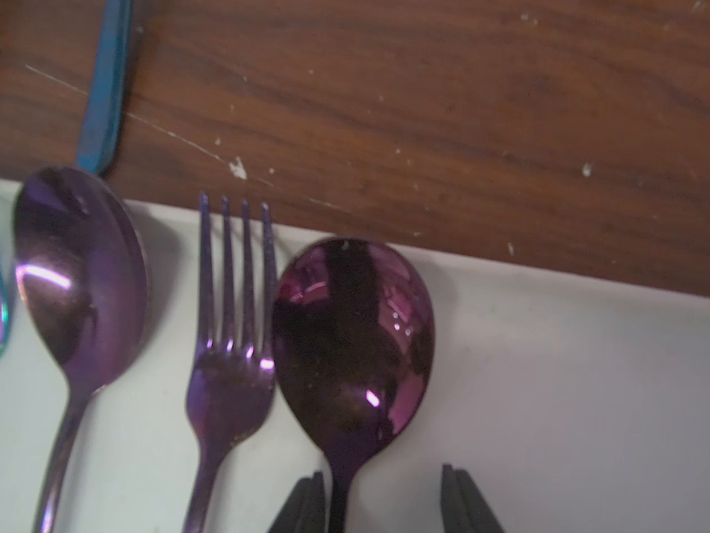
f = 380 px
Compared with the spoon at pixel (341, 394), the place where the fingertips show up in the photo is lower.
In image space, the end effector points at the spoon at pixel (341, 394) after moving up.
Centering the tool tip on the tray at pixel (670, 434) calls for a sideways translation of 0.07 m right.
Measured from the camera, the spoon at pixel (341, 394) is 0.08 m away.
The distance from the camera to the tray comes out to 0.09 m.
